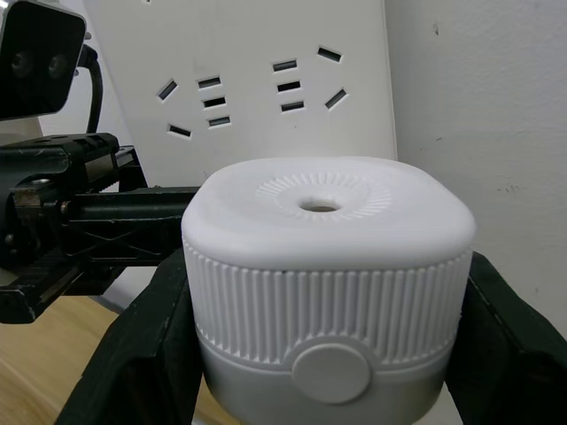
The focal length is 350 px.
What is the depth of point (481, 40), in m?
0.144
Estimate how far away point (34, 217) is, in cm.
10.3
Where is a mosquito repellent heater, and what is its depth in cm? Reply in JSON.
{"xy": [329, 266], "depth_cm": 5.6}
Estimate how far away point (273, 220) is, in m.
0.062
